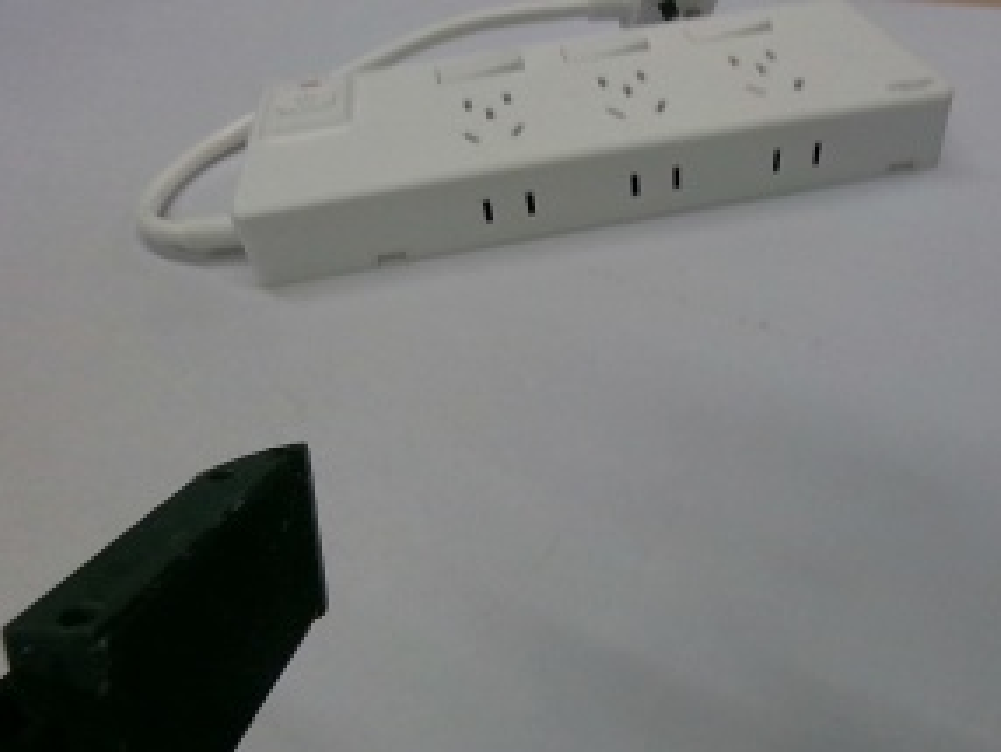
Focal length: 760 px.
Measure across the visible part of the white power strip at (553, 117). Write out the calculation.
Real size ≈ 25.7 cm
Edges: (147, 191), (912, 52)
Size in the image = √((912 − 147)² + (191 − 52)²) = 778 px
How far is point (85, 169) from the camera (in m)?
0.29
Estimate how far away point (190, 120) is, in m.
0.31
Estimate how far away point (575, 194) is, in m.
0.22
